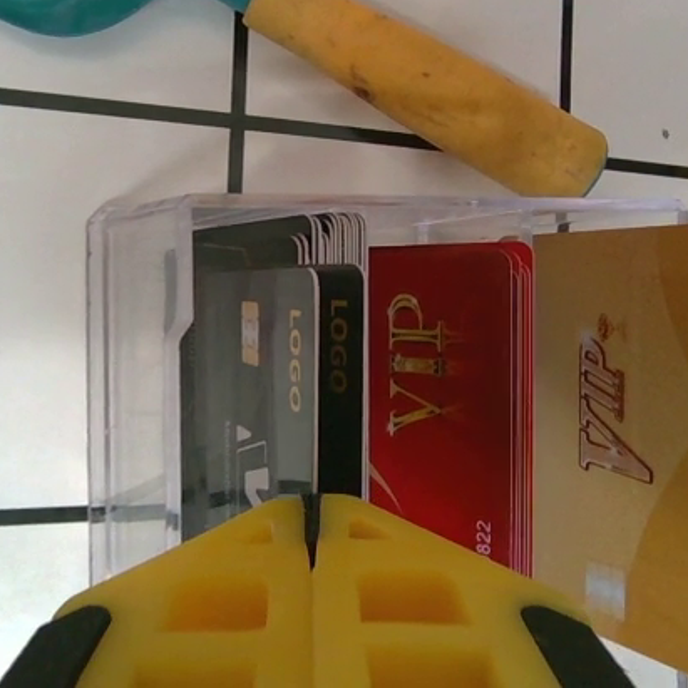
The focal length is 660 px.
Input: Please identify whether the tan card at <645, 457> or the red card at <449, 349> is closer to the gripper's fingertips.
Output: the red card
Input: Ignoring horizontal offset, is the tan card at <645, 457> down or up from the pale wooden handle in the frame?
Output: down
Input: Would you say the pale wooden handle sits to the left of the claw?
Output: no
